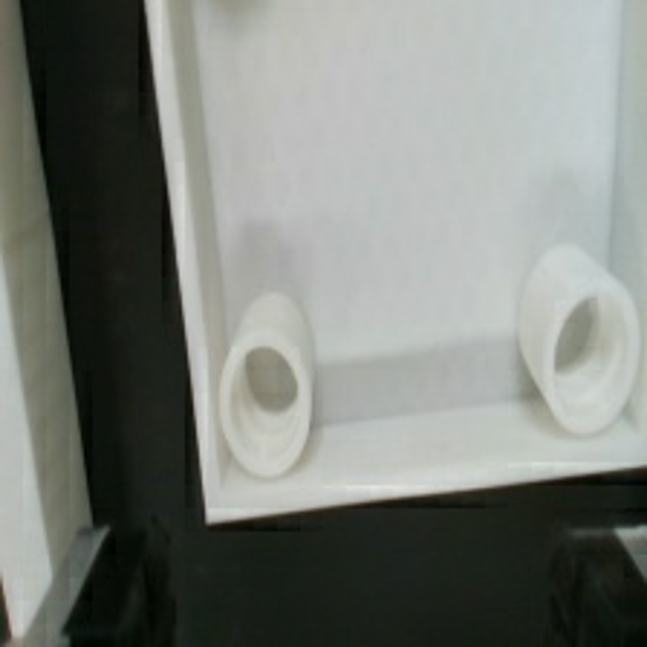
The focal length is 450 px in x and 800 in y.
Q1. The white strip located at (24, 348) is less than 22 centimeters from camera, true?
A1. Yes

Q2. Find the depth of the spot at pixel (428, 186). (in centimetres)
A2. 17.5 centimeters

Q3. Checking: how far is the spot at pixel (10, 137) from my camera right now? (in centimetres)
A3. 16.0 centimeters

Q4. Can you estimate how far the spot at pixel (275, 509) is from the white strip located at (24, 348)? (in centimetres)
A4. 9.5 centimeters

Q5. If I'm looking through this camera, how far away is the spot at pixel (362, 235)? (in centimetres)
A5. 17.9 centimeters

Q6. Please report the distance between the lens and the spot at pixel (426, 460). (in centimetres)
A6. 16.7 centimeters

